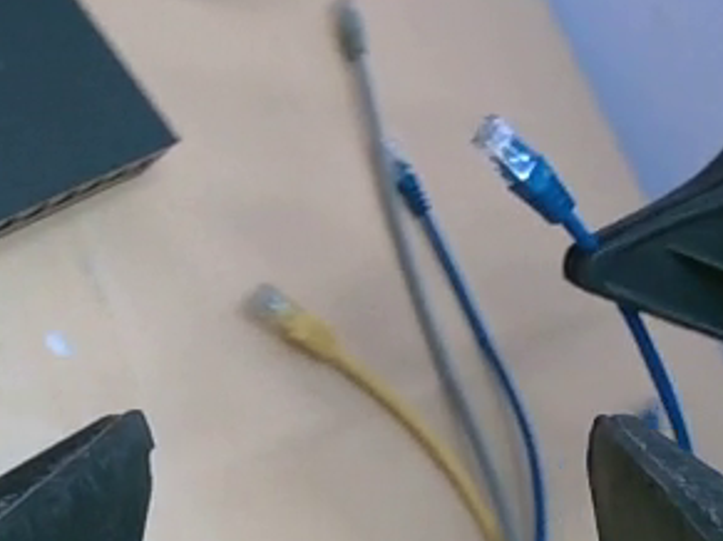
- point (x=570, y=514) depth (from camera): 50 cm
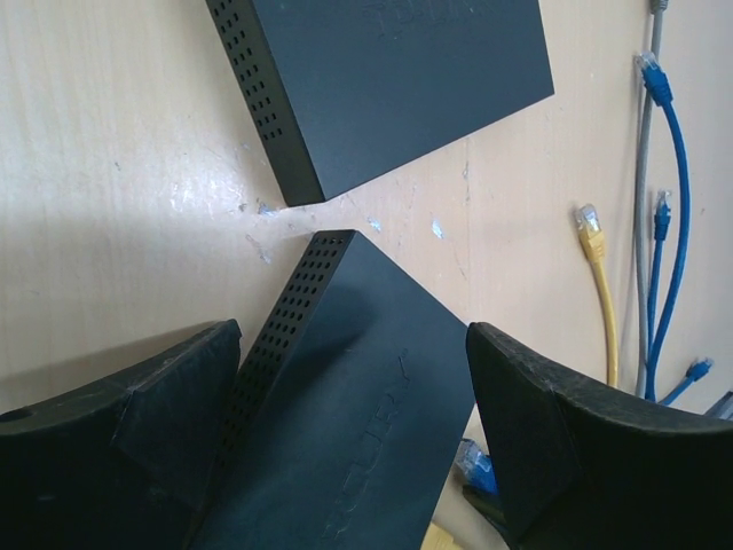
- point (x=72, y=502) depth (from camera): 7 cm
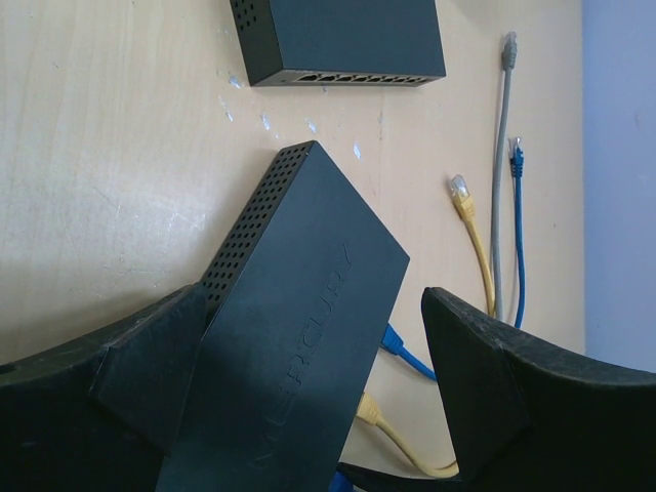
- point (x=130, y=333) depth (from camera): 10 cm
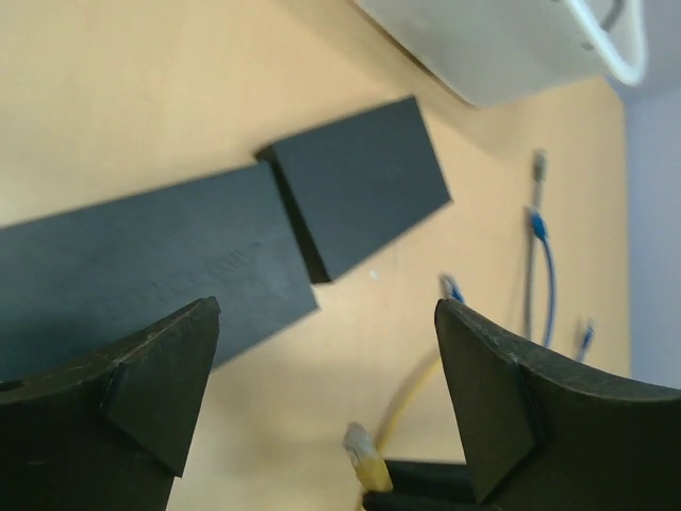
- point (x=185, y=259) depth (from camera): 22 cm
